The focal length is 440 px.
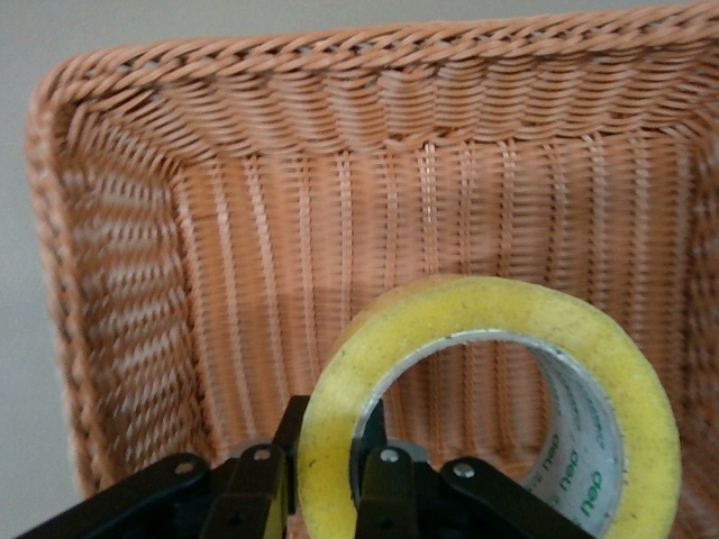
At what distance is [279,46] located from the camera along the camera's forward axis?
6.79 inches

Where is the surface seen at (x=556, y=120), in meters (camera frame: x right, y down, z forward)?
(0.096, -0.076, 0.214)

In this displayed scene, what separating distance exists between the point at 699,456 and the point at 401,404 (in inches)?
6.33

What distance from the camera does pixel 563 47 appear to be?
0.170 m

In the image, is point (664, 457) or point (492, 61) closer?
point (664, 457)

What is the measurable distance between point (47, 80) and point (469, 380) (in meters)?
0.244

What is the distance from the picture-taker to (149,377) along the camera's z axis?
224 millimetres

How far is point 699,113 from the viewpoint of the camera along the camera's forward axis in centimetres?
21.0

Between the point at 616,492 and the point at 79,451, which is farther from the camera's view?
the point at 79,451

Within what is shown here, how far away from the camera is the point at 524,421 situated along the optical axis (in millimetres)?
246

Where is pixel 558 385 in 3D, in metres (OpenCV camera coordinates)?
(0.076, 0.043, 0.169)

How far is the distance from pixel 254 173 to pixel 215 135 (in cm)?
2.8

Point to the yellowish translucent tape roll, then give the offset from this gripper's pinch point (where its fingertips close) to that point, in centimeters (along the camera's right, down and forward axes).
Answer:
(494,326), offset (4.7, -4.8, -4.3)

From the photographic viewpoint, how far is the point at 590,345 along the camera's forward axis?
4.74 inches

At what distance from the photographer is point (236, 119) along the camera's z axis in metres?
0.206

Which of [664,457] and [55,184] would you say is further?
[55,184]

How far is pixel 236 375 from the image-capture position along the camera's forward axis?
249mm

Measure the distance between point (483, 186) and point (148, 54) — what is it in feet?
0.544
